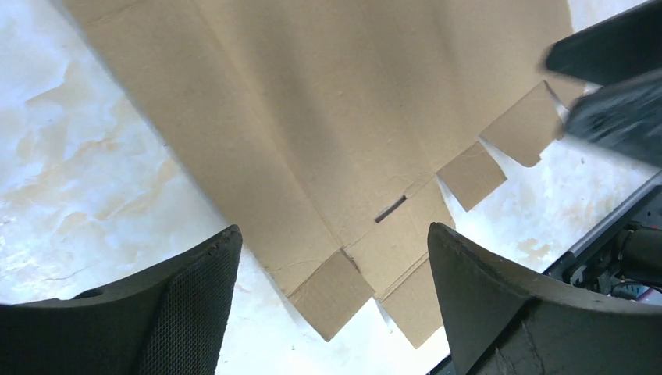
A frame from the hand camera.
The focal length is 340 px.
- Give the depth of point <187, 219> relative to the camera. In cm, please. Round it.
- Looks like 19 centimeters.
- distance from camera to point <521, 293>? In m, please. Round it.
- Depth: 0.08 meters.
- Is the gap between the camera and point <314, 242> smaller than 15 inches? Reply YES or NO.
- YES
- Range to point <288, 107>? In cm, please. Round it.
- It's roughly 20 centimeters from the lens.
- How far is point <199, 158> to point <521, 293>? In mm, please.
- I get 164 millimeters.
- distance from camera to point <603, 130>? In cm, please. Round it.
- It's 9 centimeters away.
